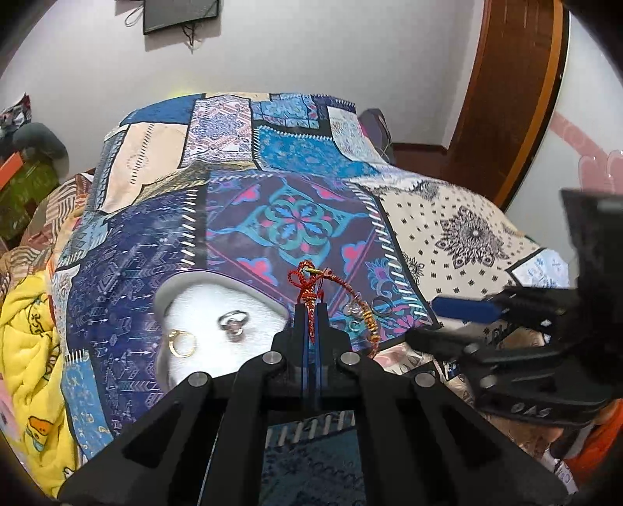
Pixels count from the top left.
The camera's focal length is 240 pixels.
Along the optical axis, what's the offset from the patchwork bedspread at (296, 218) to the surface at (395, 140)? 58.3 inches
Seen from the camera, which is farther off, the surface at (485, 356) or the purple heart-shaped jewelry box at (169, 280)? The purple heart-shaped jewelry box at (169, 280)
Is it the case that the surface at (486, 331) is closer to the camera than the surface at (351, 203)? Yes
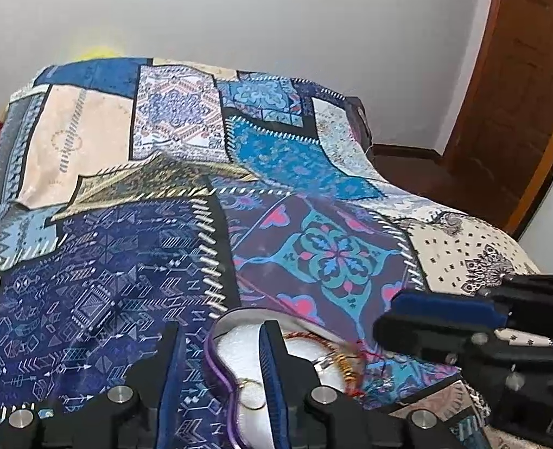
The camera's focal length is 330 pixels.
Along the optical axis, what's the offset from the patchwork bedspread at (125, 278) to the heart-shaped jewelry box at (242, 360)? -1.3 inches
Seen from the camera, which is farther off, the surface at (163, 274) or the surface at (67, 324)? The surface at (163, 274)
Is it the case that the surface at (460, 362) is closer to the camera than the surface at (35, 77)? Yes
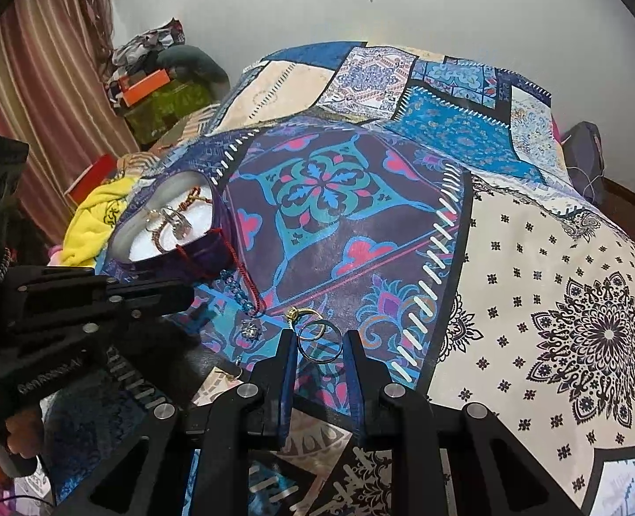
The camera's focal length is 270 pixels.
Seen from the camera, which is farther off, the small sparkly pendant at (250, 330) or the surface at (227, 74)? The surface at (227, 74)
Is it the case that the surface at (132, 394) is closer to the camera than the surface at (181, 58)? Yes
